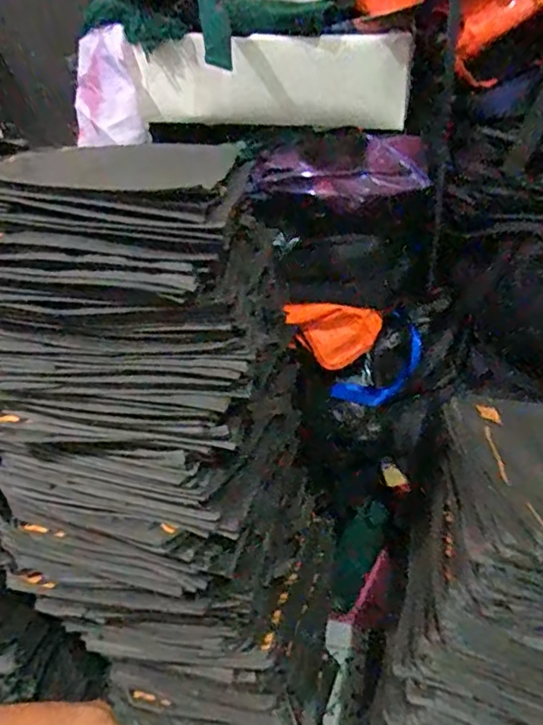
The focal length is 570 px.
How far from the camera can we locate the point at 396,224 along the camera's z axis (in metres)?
0.81

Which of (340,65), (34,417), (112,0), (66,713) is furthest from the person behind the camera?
(112,0)

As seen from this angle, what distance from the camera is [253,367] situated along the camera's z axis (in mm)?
557

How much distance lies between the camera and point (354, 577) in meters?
1.12

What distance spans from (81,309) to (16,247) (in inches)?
3.17

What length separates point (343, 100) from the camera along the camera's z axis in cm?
78.6

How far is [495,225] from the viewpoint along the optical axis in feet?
2.50

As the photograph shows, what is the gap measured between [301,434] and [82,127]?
588mm

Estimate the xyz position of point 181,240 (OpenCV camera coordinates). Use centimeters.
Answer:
(-8.3, -11.3, 52.3)

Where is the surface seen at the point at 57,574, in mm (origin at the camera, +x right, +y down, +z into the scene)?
(-264, 261, 698)

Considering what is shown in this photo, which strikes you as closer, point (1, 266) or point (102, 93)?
point (1, 266)

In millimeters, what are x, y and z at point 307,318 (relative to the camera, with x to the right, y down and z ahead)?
(53, -65, 835)

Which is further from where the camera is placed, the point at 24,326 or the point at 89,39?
the point at 89,39

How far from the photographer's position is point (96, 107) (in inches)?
32.25

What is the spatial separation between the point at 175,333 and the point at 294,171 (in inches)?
14.39

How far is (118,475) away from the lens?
61.3 centimetres

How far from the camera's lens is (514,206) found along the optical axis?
0.74 metres

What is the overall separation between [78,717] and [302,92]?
74.6 cm

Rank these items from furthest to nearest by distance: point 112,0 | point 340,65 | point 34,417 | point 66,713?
point 112,0 → point 340,65 → point 34,417 → point 66,713

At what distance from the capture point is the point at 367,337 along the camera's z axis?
33.77 inches

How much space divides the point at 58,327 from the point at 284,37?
0.46m

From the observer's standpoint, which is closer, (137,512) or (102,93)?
(137,512)

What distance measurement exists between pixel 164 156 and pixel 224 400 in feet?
1.17
